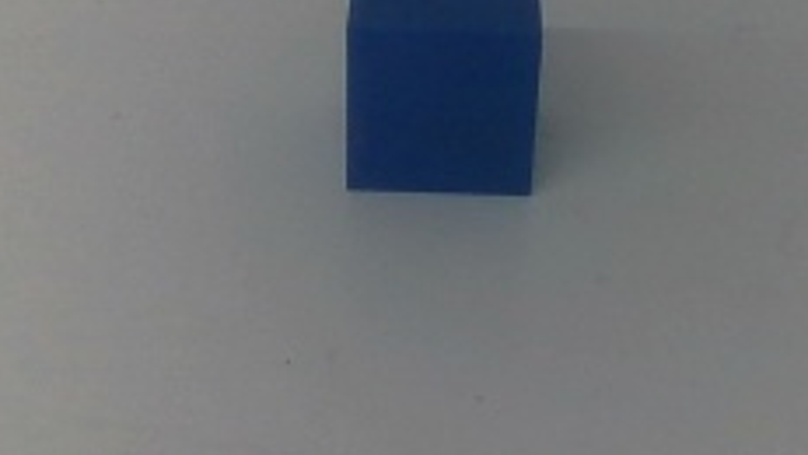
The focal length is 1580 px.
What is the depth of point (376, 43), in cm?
40.8
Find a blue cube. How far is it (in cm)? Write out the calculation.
Position in the image: (445, 71)
Opposite edges: (349, 66), (541, 73)
Span in the image = sqrt((541 - 349)^2 + (73 - 66)^2) = 192 px
Actual span: about 5.0 cm
Distance from the camera = focal length * actual span / span in the image = 1580 * 5.0 / 192 = 41.1 cm
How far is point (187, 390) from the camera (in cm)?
36.3
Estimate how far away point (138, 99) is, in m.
0.471
